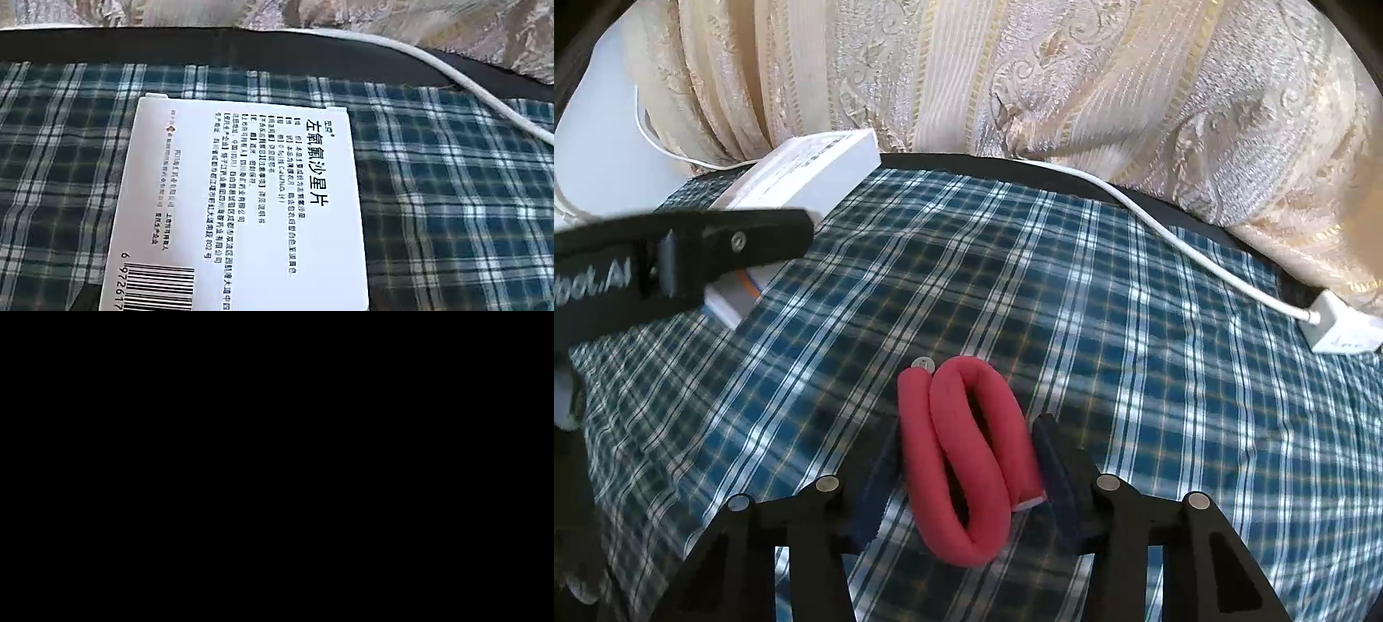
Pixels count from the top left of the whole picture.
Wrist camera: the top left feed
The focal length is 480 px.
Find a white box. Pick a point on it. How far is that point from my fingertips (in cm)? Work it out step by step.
Where the fingertips would meet: at (231, 292), depth ≈ 13.1 cm
White box: at (232, 286), depth ≈ 10.8 cm
Ahead = object depth - fingertip depth = 10.8 - 13.1 = -2.3 cm
Right of the fingertips ≈ 0.0 cm
Down from the fingertips ≈ -0.7 cm
Straight-line distance = √(ahead² + right² + down²) = √((-2.3)² + 0.0² + (-0.7)²) = 2.4 cm
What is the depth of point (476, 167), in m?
0.258
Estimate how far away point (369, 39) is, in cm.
32.2
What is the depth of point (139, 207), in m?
0.118
